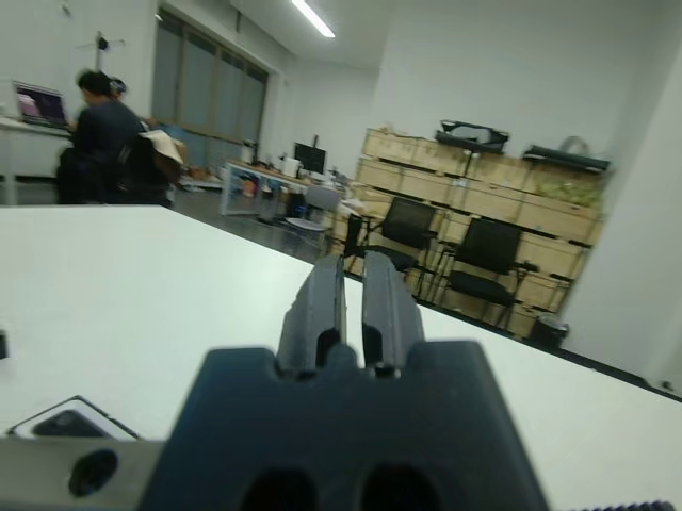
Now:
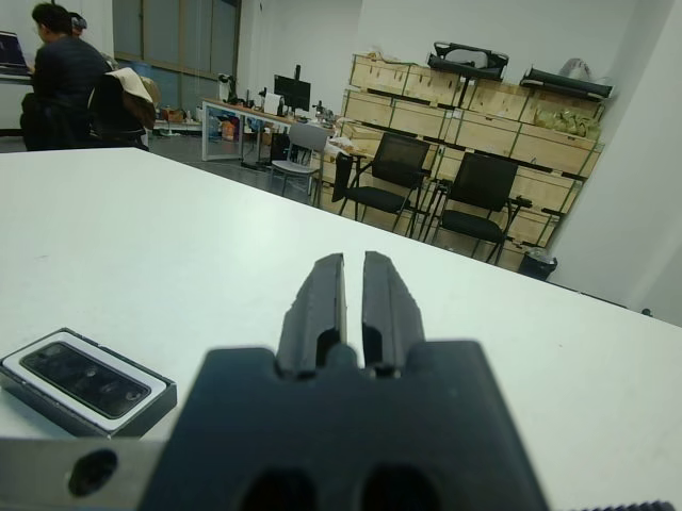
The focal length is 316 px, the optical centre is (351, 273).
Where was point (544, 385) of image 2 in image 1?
[561, 477]
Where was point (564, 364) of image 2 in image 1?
[581, 452]
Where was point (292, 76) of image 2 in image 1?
[310, 144]
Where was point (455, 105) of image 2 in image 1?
[460, 175]
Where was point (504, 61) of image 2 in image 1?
[505, 137]
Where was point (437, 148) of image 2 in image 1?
[444, 212]
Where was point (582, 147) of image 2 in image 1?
[585, 216]
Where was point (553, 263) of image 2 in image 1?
[565, 329]
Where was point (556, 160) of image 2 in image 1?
[560, 227]
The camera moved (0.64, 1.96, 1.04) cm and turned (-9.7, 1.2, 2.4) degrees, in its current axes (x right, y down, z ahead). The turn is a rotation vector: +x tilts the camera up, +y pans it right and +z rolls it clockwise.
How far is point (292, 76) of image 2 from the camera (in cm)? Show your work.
Same point in image 1: (310, 144)
Lens distortion: small
Without the rotation = (310, 144) rotated by (9.7, -1.2, -2.4) degrees = (292, 78)
Disparity in y = 78 - 76 = 2 px, too small to triangulate
Depth by eye ~ 400.4 cm
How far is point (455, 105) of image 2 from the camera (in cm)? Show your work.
Same point in image 1: (460, 175)
Lens distortion: small
Without the rotation = (460, 175) rotated by (9.7, -1.2, -2.4) degrees = (455, 109)
Disparity in y = 109 - 105 = 4 px, too small to triangulate
Depth by eye ~ 261.3 cm
